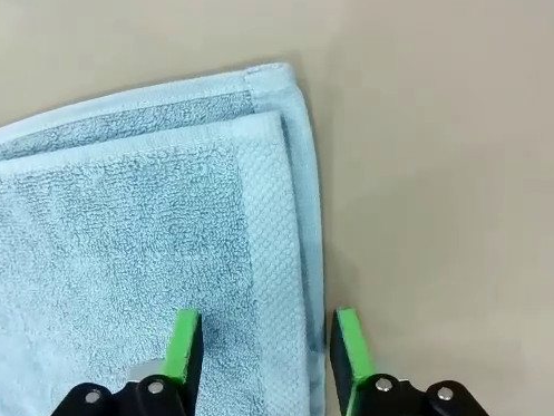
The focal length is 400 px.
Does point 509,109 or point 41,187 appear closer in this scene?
point 509,109

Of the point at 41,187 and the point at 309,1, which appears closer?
the point at 309,1

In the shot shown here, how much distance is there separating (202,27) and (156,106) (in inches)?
1.35

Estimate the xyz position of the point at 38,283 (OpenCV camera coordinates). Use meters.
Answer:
(-0.117, 0.037, 0.172)

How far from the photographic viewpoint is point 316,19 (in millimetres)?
131

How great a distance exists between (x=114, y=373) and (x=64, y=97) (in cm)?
13.1

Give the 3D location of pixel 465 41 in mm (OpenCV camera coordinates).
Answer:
(67, -59, 124)

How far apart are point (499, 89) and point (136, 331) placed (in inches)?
6.96

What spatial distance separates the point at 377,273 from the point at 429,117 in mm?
60

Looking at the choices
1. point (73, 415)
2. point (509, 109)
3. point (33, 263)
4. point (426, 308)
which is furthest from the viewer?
point (33, 263)

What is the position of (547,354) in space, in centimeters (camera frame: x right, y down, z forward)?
(12.0, 6.3, 14.1)

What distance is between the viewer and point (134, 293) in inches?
6.37

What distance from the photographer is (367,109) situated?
13.5 cm

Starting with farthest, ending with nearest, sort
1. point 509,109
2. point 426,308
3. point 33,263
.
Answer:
point 33,263, point 426,308, point 509,109

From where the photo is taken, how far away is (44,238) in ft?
0.54

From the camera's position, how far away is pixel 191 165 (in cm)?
14.4

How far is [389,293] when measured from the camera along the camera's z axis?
147mm

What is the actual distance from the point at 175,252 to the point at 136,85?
67 mm

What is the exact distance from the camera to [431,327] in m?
0.15

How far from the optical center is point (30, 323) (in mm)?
179

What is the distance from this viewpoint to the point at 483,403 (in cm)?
15.1

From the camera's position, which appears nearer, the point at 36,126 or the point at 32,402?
the point at 36,126

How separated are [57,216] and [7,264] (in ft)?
0.17
